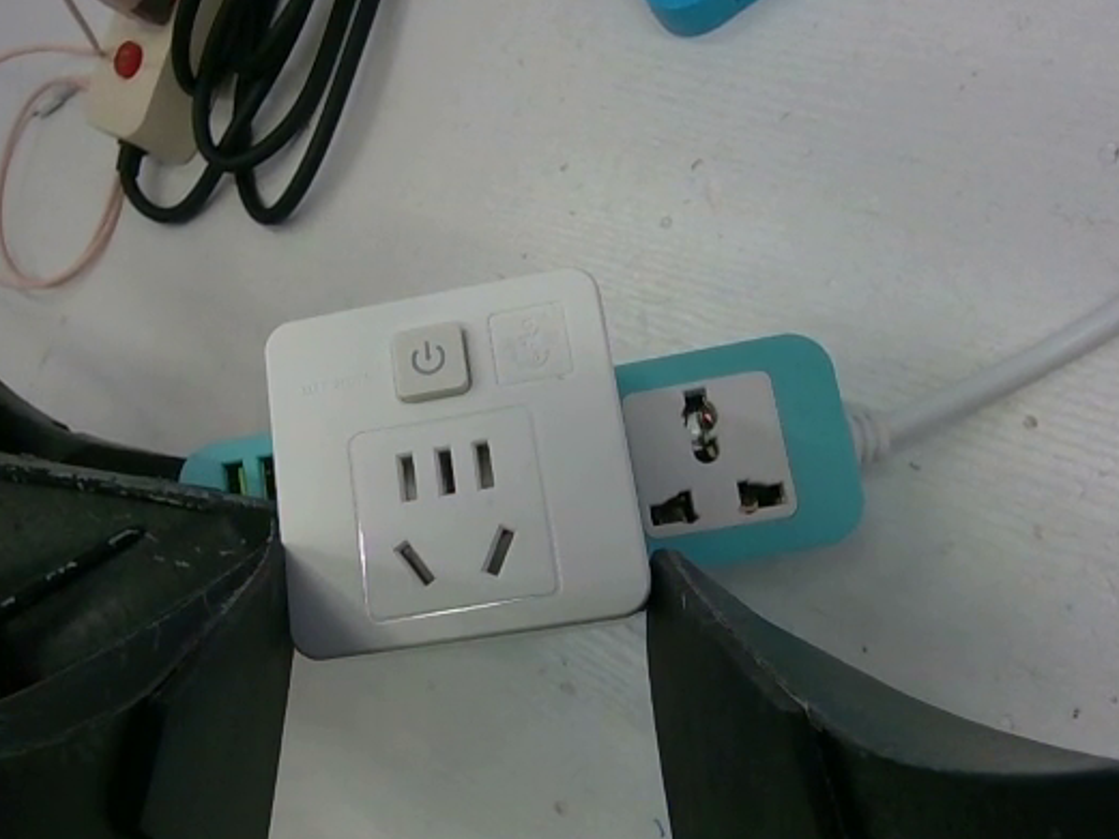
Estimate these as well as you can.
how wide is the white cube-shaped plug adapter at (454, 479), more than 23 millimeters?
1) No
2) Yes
2) Yes
